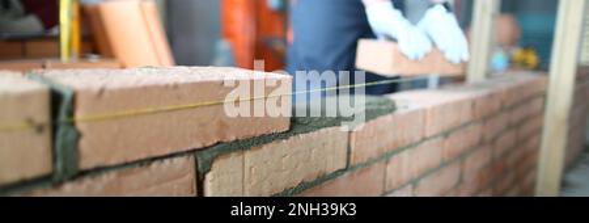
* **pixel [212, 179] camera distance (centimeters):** 105.5
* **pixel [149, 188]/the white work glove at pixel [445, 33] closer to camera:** pixel [149, 188]
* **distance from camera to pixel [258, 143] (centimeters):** 111.9
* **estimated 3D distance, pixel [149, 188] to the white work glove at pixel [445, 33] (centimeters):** 97.8
